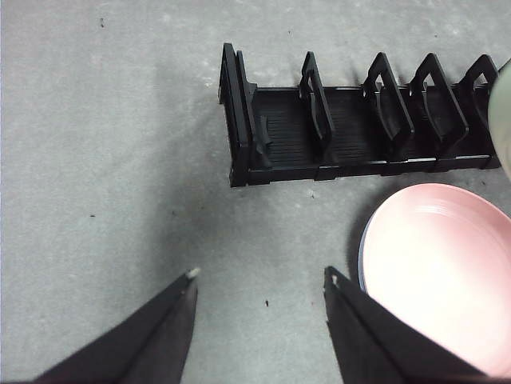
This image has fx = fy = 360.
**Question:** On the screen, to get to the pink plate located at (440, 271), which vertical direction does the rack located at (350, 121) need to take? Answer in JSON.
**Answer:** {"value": "down"}

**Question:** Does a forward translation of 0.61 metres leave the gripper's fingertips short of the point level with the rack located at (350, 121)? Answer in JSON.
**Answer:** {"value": false}

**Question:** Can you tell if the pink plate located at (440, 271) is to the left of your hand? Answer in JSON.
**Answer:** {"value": false}

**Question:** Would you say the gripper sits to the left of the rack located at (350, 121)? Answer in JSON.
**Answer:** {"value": true}

